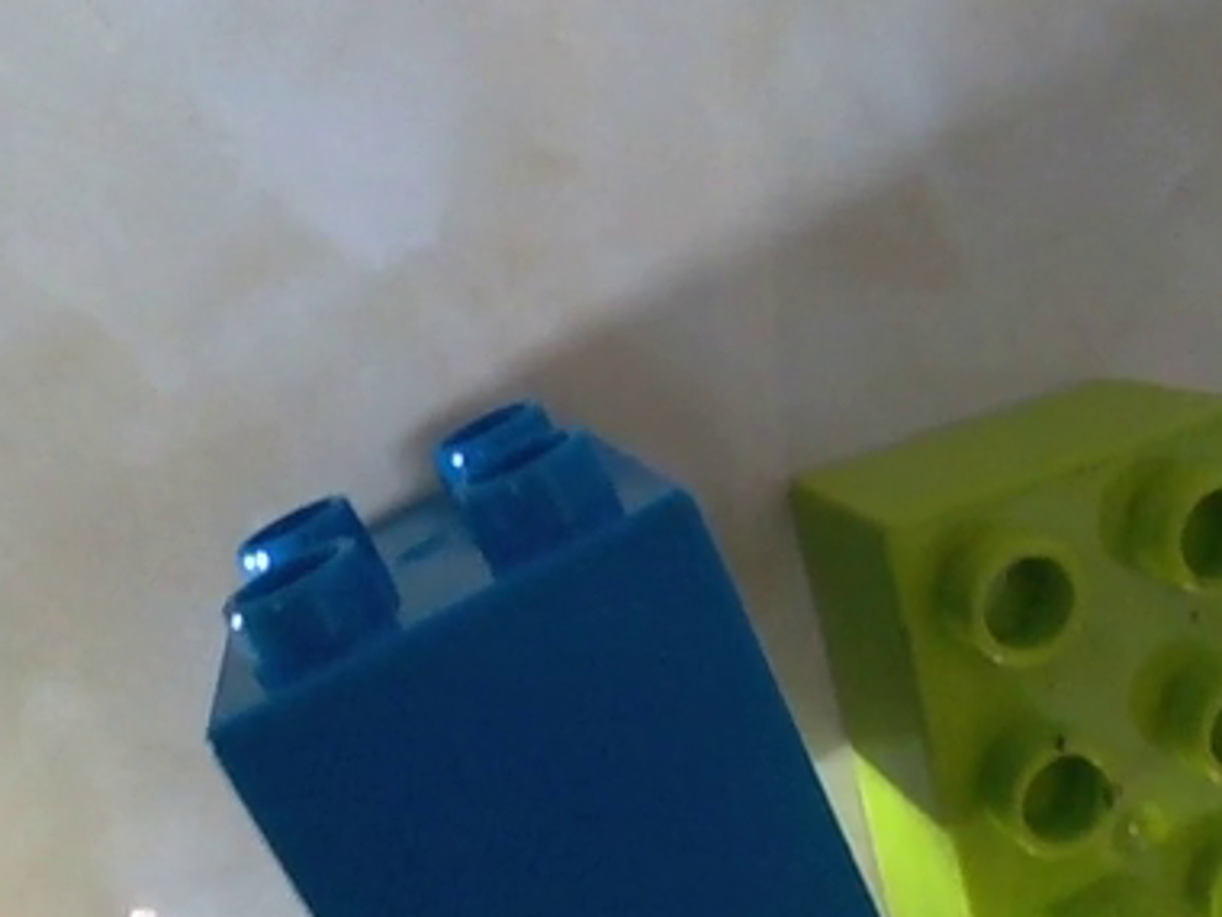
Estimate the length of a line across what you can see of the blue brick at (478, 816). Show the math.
True span ~ 3.4 cm
Edge pixels: (309, 911), (764, 657)
Span in pixels = sqrt((764 - 309)**2 + (911 - 657)**2) = 521 px
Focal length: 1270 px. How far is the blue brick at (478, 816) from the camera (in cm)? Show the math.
Distance from the camera = focal length * true span / span in pixels = 1270 * 3.4 / 521 = 8.3 cm
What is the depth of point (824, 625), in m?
0.11
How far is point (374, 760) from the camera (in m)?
0.08
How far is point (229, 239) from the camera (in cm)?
9.7
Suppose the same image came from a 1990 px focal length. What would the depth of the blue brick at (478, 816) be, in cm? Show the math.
Distance from the camera = focal length * true span / span in pixels = 1990 * 3.4 / 521 = 13.0 cm
